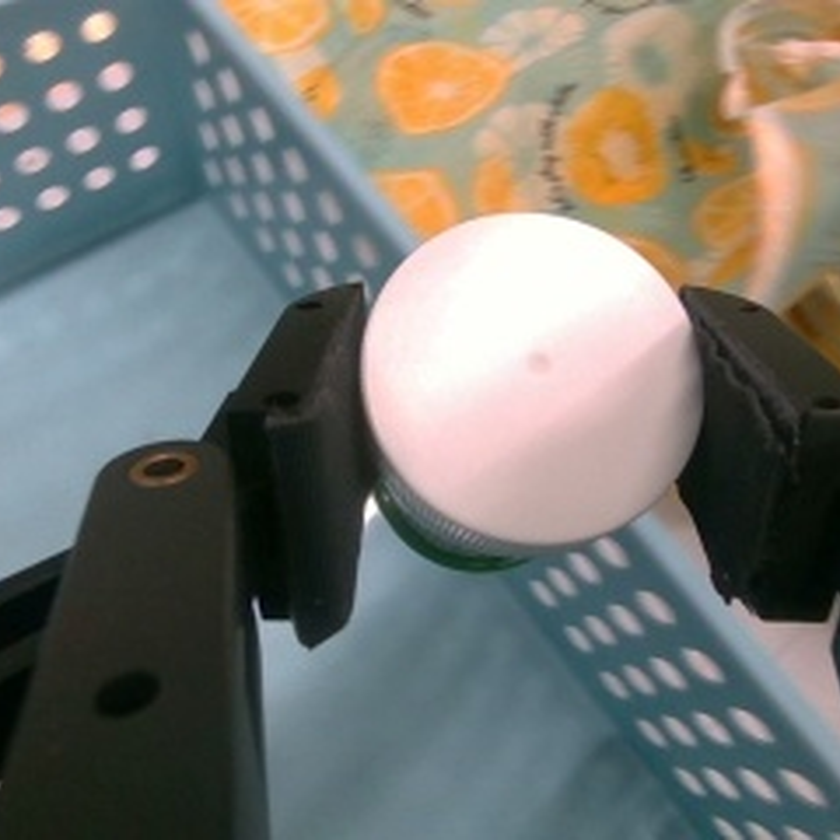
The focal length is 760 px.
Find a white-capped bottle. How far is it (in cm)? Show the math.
Pixel: (530, 428)
Endpoints: (509, 213), (555, 546)
Apparent size = √((555 - 509)² + (546 - 213)²) = 336 px
Real size ≈ 3.7 cm
Distance = focal length × real size / apparent size = 760 × 3.7 / 336 = 8.4 cm
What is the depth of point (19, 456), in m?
0.216
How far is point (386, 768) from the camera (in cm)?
20.1
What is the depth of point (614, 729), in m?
0.214
